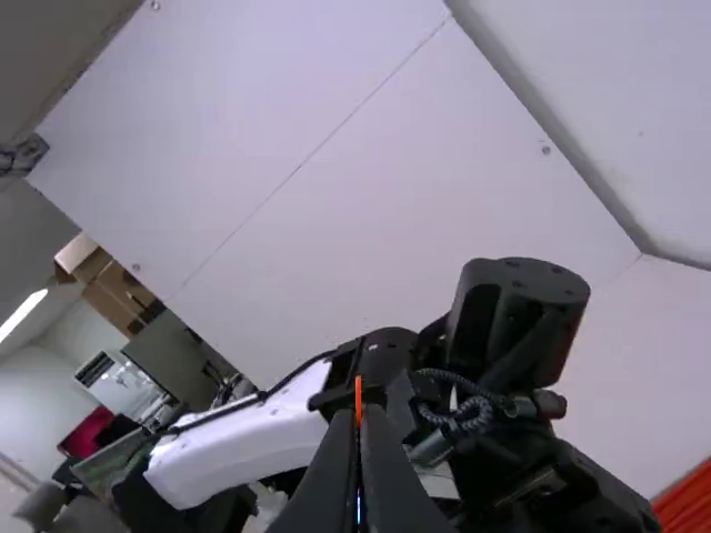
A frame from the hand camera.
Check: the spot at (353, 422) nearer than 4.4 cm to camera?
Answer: nope
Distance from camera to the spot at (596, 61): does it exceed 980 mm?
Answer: nope
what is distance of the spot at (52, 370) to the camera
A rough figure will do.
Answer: about 498 cm
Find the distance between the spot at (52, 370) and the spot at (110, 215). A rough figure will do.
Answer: about 530 cm
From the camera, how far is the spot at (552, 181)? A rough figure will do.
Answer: about 84 cm
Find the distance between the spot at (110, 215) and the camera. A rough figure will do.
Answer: about 82 cm
